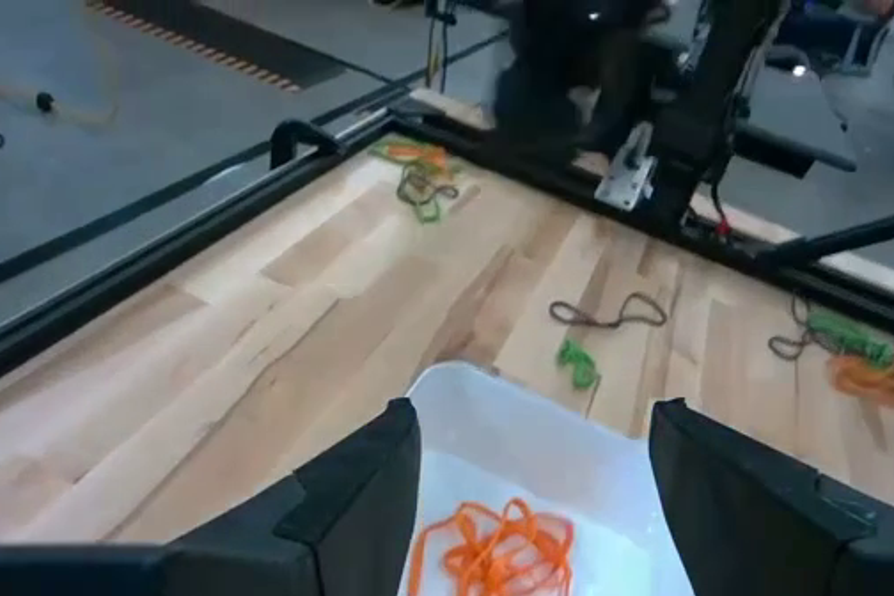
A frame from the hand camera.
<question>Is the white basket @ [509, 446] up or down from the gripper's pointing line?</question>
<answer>Down.</answer>
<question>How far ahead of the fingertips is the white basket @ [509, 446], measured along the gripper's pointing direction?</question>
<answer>23.1 cm forward.</answer>
